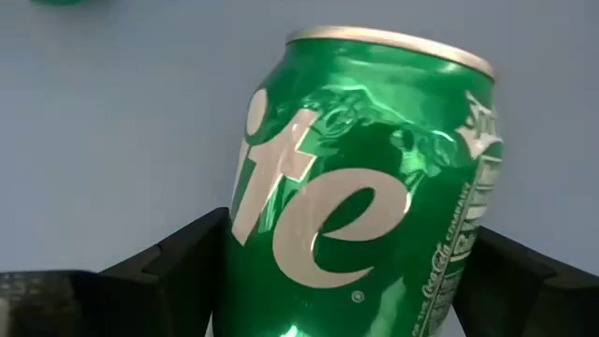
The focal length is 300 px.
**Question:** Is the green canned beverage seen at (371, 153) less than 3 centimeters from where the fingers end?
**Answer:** Nope.

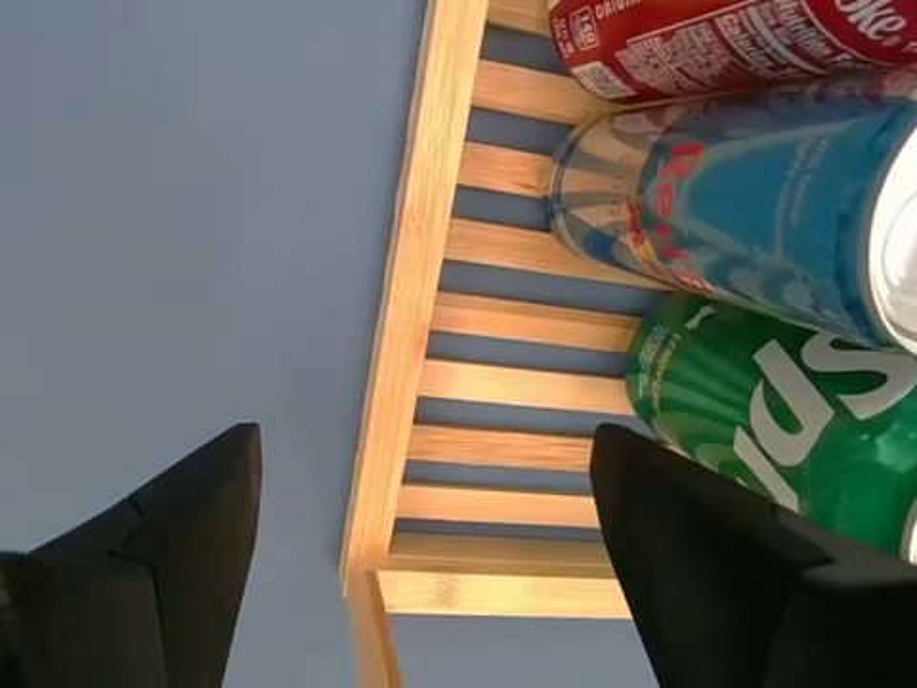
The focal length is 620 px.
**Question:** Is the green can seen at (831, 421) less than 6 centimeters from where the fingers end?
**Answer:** Nope.

